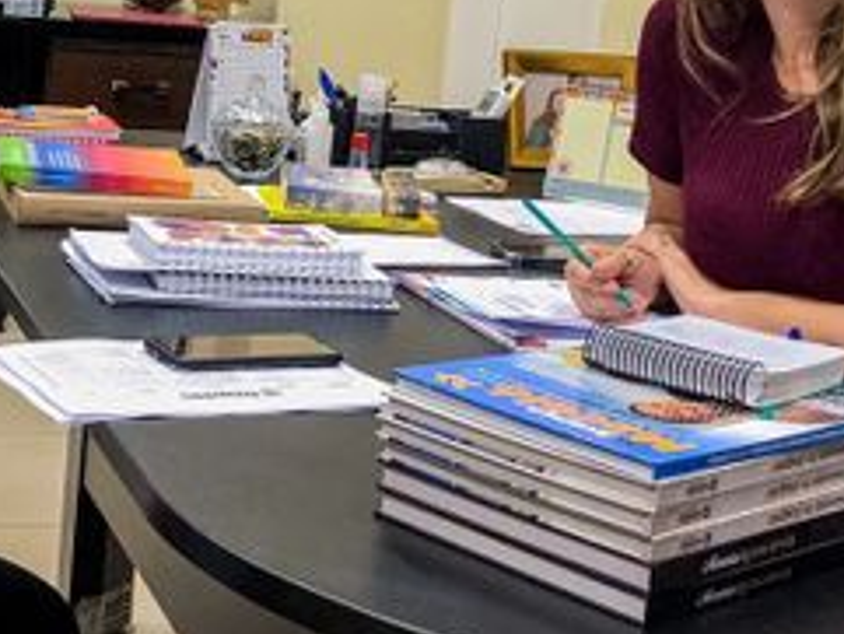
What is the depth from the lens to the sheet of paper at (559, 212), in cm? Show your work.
Edge pixels: (443, 215), (641, 221)
Actual span across the view ≈ 24.8 cm
Span in pixels = √((641 - 443)² + (221 - 215)²) = 198 px
Focal length ≈ 1780 px
Distance from the camera = focal length · actual span / span in pixels = 1780 · 24.8 / 198 = 222.9 cm
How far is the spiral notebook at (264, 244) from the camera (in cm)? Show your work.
Edge pixels: (127, 242), (364, 256)
Actual span across the view ≈ 23.2 cm
Span in pixels = √((364 - 127)² + (256 - 242)²) = 237 px
Distance from the camera = focal length · actual span / span in pixels = 1780 · 23.2 / 237 = 174.2 cm
